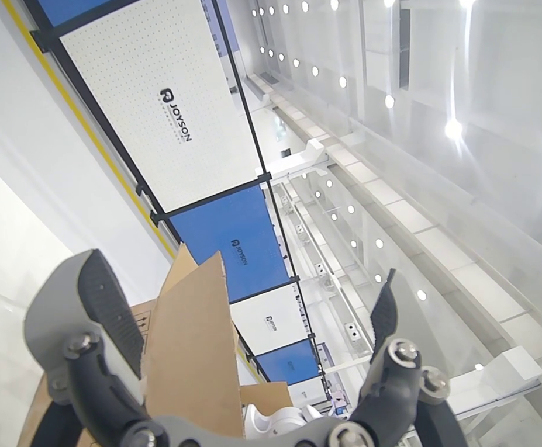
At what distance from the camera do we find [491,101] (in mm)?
4297

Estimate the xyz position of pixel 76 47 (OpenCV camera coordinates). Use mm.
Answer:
(-1257, -1149, 1779)

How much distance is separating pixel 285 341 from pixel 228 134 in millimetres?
3047

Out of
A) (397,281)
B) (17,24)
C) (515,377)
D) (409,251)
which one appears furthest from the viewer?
(409,251)

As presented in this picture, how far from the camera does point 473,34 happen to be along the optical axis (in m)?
4.227

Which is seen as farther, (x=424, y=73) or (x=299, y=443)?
(x=424, y=73)

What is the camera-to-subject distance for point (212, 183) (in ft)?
8.136

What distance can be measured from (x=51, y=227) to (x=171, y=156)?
1213mm

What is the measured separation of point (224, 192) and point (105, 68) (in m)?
1.241

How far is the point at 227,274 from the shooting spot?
309.7 cm

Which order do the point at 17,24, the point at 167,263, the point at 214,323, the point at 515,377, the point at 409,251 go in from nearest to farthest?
the point at 214,323, the point at 17,24, the point at 167,263, the point at 515,377, the point at 409,251

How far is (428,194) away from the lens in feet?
19.051

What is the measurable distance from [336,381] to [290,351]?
2465mm

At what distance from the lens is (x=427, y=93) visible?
5257 millimetres

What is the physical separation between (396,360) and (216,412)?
172 millimetres

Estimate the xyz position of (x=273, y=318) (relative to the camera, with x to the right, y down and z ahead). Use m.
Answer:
(0.042, 1.275, 3.647)

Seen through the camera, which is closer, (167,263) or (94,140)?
(94,140)

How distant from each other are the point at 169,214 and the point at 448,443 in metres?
2.677

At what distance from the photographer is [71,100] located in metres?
1.819

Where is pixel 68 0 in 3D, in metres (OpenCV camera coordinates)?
(-1.222, -1.363, 1.649)

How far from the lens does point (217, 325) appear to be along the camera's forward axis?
0.834 feet

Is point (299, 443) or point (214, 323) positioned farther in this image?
point (214, 323)

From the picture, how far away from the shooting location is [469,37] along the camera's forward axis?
14.077 ft
